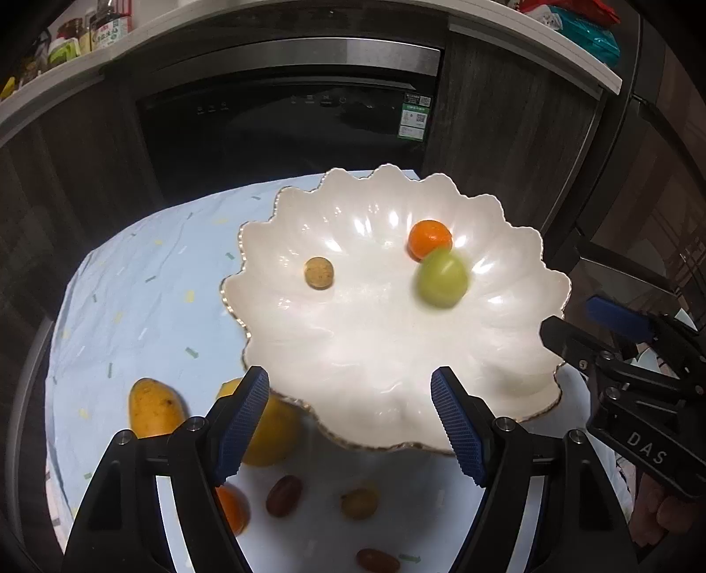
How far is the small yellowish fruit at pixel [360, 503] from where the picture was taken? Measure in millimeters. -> It's about 134 millimeters away.
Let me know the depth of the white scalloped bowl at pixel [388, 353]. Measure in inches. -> The camera is 8.3 inches from the white scalloped bowl at pixel [388, 353].
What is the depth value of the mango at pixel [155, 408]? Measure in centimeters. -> Roughly 14.4 centimeters.
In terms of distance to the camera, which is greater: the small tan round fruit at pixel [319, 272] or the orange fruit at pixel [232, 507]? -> the small tan round fruit
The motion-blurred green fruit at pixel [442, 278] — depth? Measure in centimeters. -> The depth is 21.0 centimeters.
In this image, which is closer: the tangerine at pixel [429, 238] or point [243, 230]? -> Point [243, 230] is closer to the camera.
